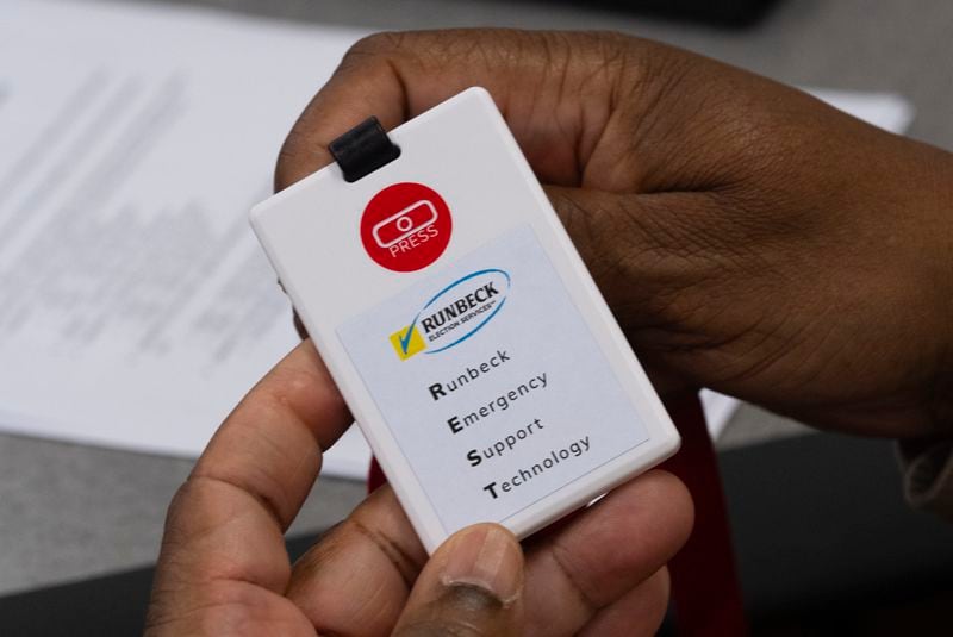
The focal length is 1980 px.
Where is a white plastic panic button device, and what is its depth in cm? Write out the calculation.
Location: (462, 328)
Endpoints: (352, 149), (577, 506)
Apparent size = √((577 − 352)² + (506 − 149)²) = 422 px
Actual size ≈ 8.9 cm
Depth = focal length × actual size / apparent size = 1980 × 8.9 / 422 = 41.8 cm
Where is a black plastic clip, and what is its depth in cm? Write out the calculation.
Location: (363, 149)
Endpoints: (337, 162), (388, 137)
Apparent size = √((388 − 337)² + (162 − 137)²) = 57 px
Actual size ≈ 1.2 cm
Depth = focal length × actual size / apparent size = 1980 × 1.2 / 57 = 41.7 cm
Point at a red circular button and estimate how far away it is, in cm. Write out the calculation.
Location: (405, 226)
Endpoints: (365, 249), (446, 204)
Apparent size = √((446 − 365)² + (249 − 204)²) = 93 px
Actual size ≈ 2.0 cm
Depth = focal length × actual size / apparent size = 1980 × 2.0 / 93 = 42.6 cm
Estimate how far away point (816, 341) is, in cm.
47.8
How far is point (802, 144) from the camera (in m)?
0.471
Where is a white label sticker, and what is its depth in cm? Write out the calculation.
Location: (492, 383)
Endpoints: (418, 283), (566, 484)
Apparent size = √((566 − 418)² + (484 − 283)²) = 250 px
Actual size ≈ 5.2 cm
Depth = focal length × actual size / apparent size = 1980 × 5.2 / 250 = 41.2 cm
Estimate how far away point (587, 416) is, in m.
0.409
